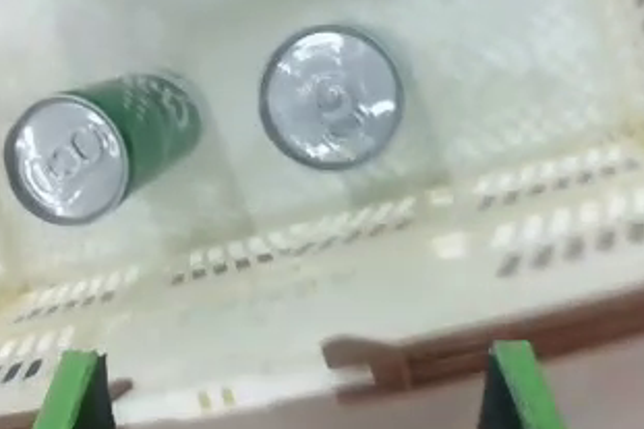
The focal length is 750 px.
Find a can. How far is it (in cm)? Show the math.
Location: (88, 146)
Edge pixels: (68, 92), (133, 190)
Span in the image = sqrt((133 - 68)**2 + (190 - 92)**2) = 118 px
True span ~ 4.4 cm
Distance = focal length * true span / span in the image = 750 * 4.4 / 118 = 28.0 cm
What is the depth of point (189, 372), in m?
0.232
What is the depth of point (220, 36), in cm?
38.8
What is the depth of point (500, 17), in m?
0.357
